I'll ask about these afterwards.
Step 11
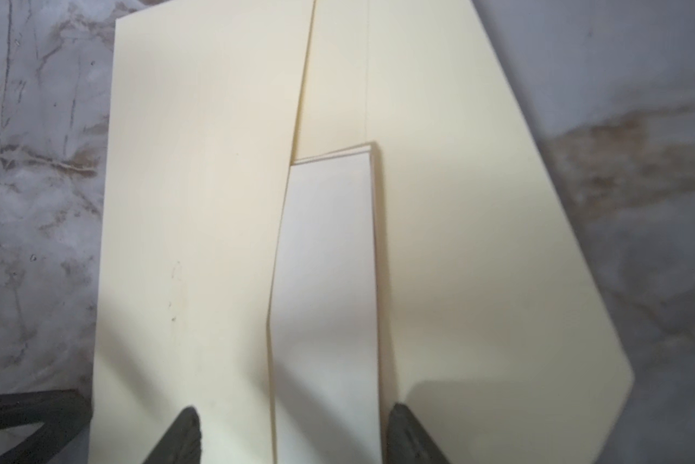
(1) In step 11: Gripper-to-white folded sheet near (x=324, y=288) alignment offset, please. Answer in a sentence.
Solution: 1.0 centimetres right and 2.1 centimetres up should do it.
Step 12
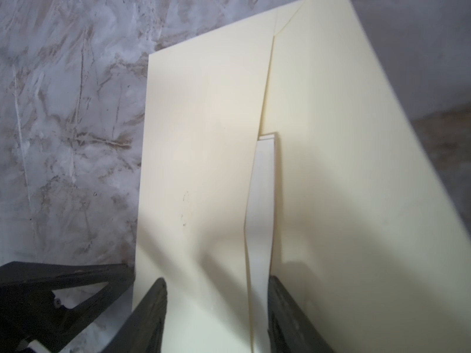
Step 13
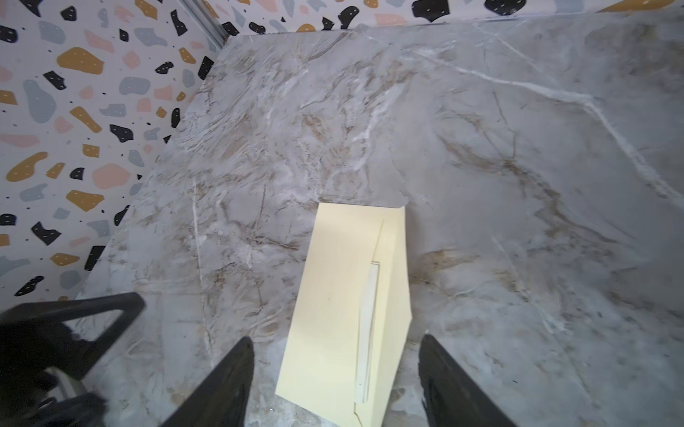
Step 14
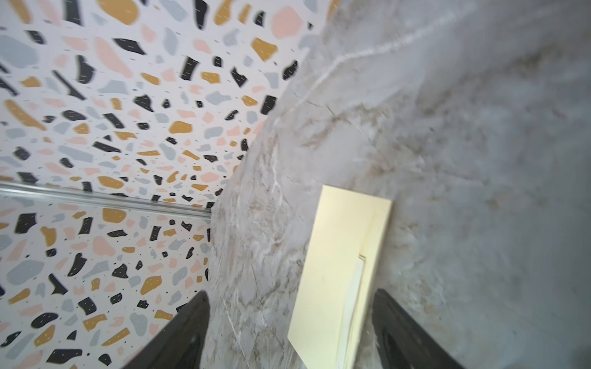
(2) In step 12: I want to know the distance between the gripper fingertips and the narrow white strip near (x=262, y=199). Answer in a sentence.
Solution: The gap is 4.7 centimetres.
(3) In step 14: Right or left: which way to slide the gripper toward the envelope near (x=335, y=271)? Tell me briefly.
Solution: Right, I think.
